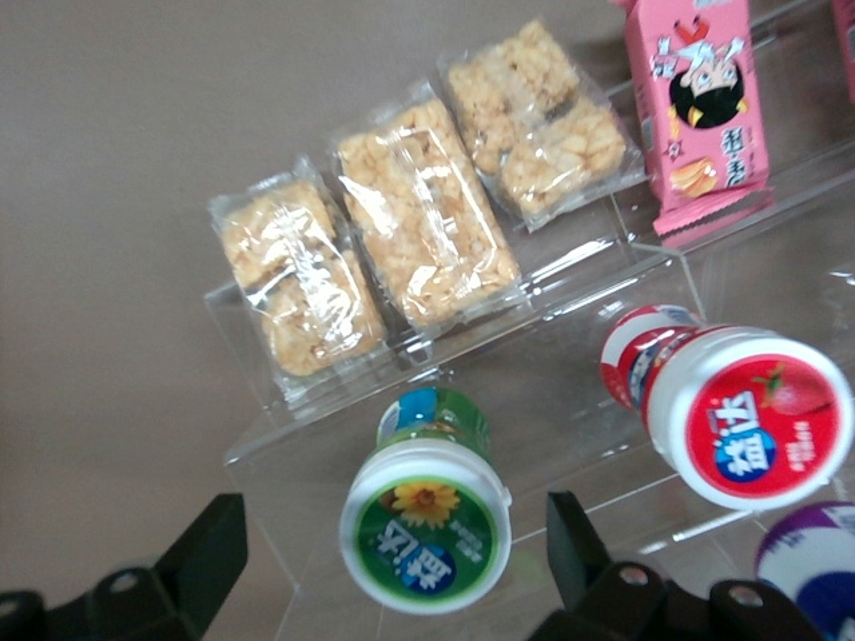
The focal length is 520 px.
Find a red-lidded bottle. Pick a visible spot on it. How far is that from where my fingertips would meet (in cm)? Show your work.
Where the fingertips would meet: pixel (401, 498), depth: about 15.5 cm
Red-lidded bottle: pixel (748, 428), depth: about 15.2 cm
Ahead = object depth - fingertip depth = 15.2 - 15.5 = -0.3 cm
Right of the fingertips: about 10.3 cm
Down from the fingertips: about -2.2 cm
Total distance = sqrt(ahead^2 + right^2 + down^2) = sqrt((-0.3)^2 + 10.3^2 + (-2.2)^2) = 10.5 cm
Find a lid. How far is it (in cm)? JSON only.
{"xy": [394, 550], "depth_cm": 16.1}
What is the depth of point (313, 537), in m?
0.35
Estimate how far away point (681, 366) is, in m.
0.16
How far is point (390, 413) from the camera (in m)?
0.23
